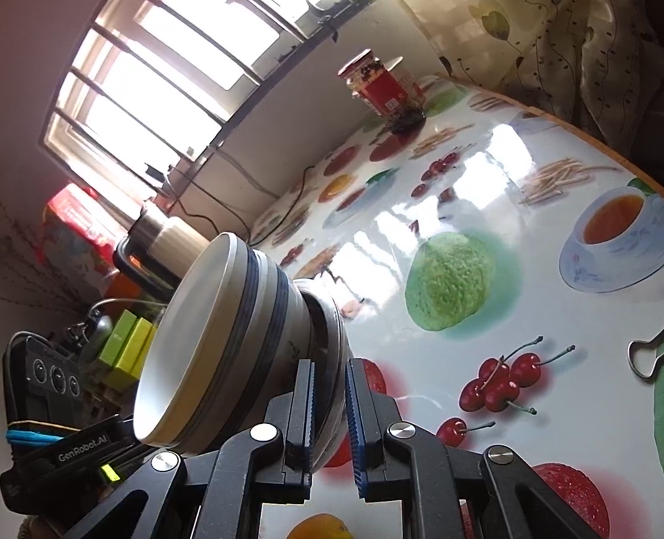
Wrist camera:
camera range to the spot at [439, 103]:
43 centimetres
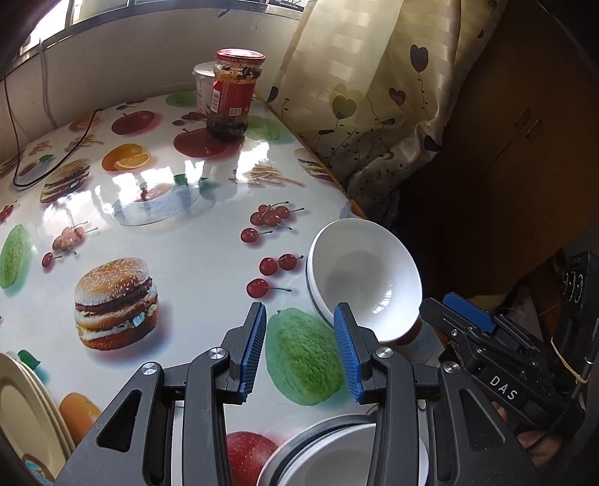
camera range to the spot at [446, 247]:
78 centimetres
